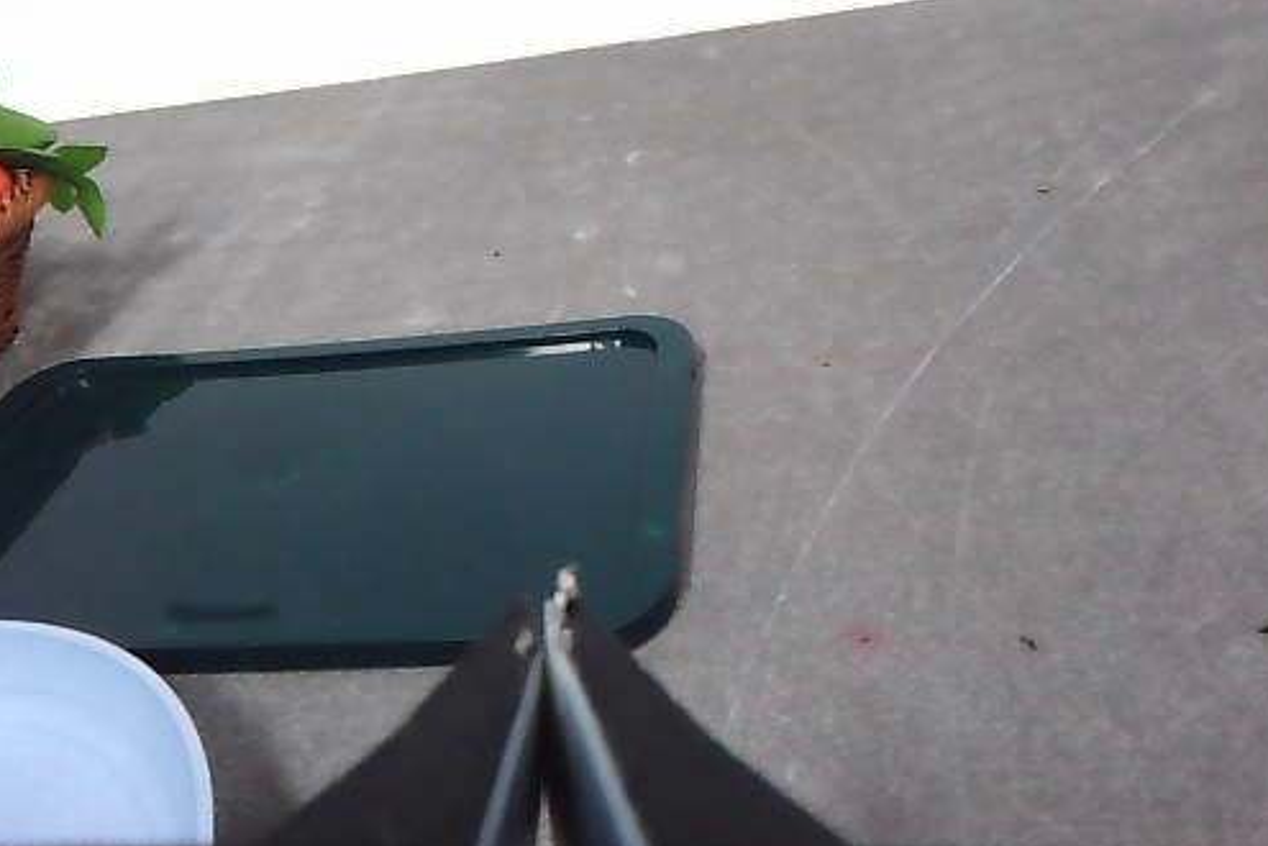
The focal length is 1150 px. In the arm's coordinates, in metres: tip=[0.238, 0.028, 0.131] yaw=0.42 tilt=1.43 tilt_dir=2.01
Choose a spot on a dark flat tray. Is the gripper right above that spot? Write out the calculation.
Dark flat tray: at (324, 498)
Where the gripper would land: below the image
Gap right in the image ≈ -0.086 m
Gap up in the image ≈ 0.210 m
Image right, in the arm's axes = (cos(yaw), sin(yaw)) = (cos(0.42), sin(0.42)) = (0.913, 0.408)
Image up, in the arm's axes = (-sin(yaw), cos(yaw)) = (-0.408, 0.913)
Move = gap right × image right + gap up × image up = -0.086 × (0.913, 0.408) + 0.210 × (-0.408, 0.913) = (-0.164, 0.157) m
Target = tip + move = (0.238, 0.028) + (-0.164, 0.157) = (0.074, 0.185) m
Length of the move = √((-0.164)² + 0.157²) = 0.227 m
Lined up (within 0.02 m)? 0.227 ≥ 0.02, so no
